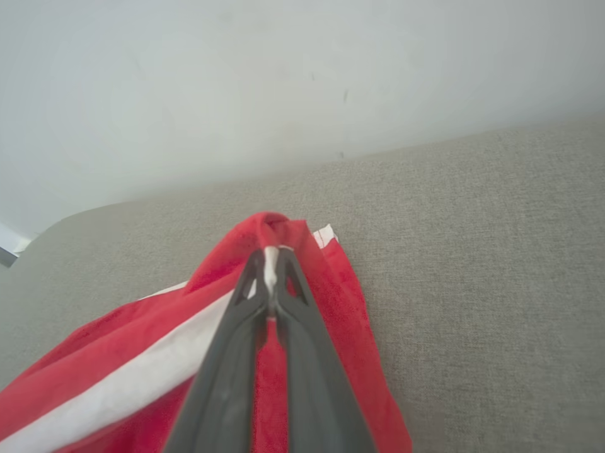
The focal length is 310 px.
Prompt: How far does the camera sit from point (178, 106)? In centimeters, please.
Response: Roughly 47.3 centimeters from the viewpoint.

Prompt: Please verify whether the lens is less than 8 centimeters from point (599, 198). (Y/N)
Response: N.

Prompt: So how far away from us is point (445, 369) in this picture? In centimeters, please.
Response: That's 15.6 centimeters.

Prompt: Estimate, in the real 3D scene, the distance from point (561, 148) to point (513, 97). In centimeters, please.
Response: They're about 18.4 centimeters apart.

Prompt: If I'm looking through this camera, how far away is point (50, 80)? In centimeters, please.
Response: Somewhere near 47.4 centimeters.

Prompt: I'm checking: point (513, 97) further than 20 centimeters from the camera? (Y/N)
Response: Y.

